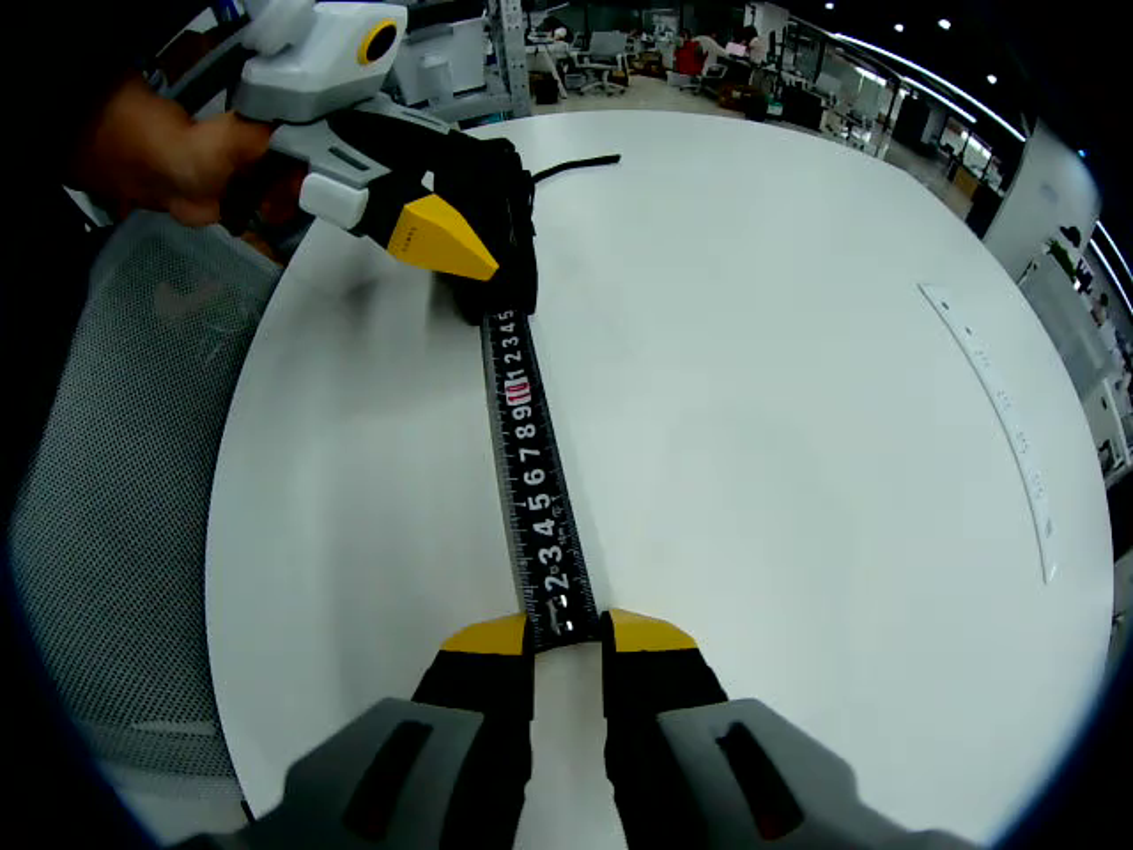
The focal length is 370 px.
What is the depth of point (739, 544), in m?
0.134
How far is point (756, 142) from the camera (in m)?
0.351
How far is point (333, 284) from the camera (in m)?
0.227
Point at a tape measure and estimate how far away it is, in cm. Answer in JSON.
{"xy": [553, 579], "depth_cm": 11.5}
